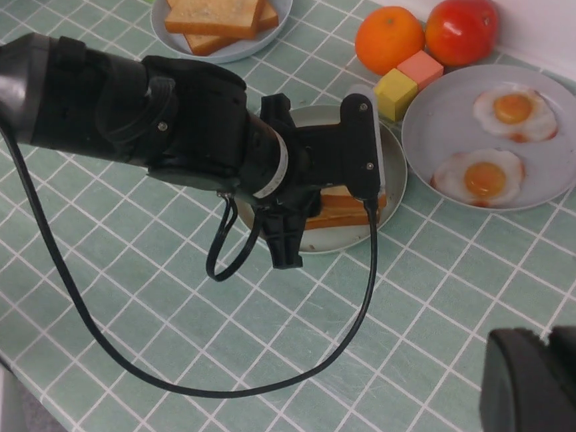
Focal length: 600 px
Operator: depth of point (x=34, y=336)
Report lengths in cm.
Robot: 61.1 centimetres
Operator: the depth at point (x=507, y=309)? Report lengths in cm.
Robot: 54.9 centimetres
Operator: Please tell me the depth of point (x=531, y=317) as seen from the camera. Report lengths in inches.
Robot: 21.3 inches
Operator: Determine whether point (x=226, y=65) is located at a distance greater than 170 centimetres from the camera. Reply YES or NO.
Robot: NO
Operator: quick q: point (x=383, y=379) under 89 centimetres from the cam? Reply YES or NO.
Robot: YES
